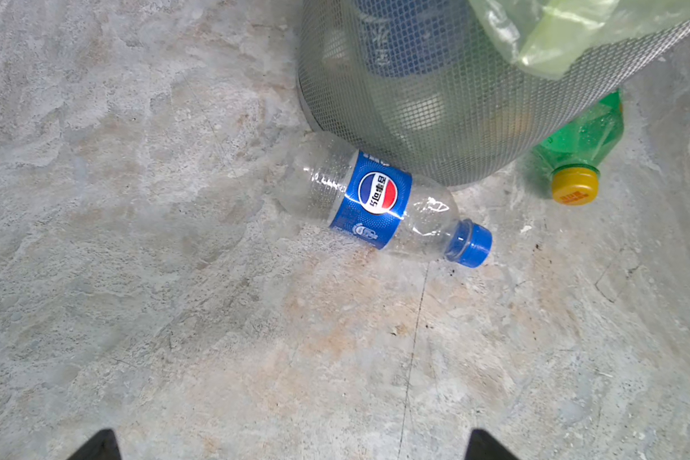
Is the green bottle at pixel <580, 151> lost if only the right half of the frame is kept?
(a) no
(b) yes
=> (a) no
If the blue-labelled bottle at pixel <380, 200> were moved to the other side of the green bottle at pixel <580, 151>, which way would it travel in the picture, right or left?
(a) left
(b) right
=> (b) right
